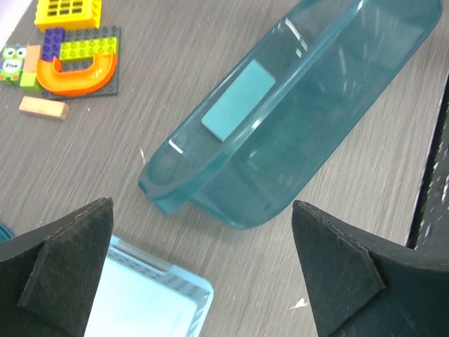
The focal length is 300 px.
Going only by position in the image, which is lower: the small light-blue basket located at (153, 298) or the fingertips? the small light-blue basket located at (153, 298)
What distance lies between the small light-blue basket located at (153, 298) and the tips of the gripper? 211 mm
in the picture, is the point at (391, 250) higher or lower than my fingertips lower
